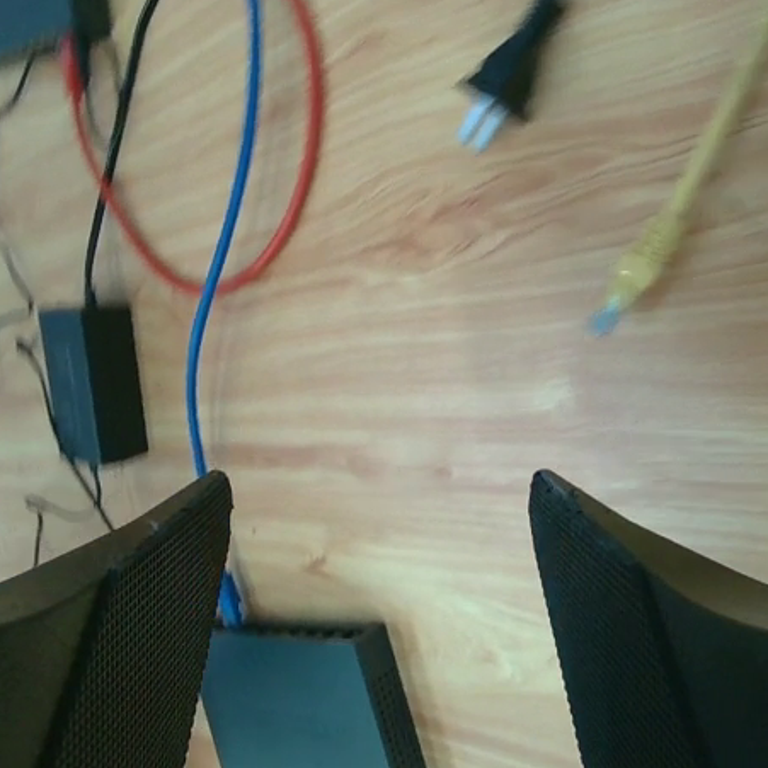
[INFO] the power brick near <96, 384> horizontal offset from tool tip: 7.3 inches to the left
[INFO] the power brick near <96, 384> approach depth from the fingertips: 7.8 inches
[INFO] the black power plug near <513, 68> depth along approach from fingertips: 6.0 inches
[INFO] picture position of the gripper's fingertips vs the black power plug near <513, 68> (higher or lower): lower
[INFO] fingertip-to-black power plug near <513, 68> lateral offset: 1.8 inches to the right
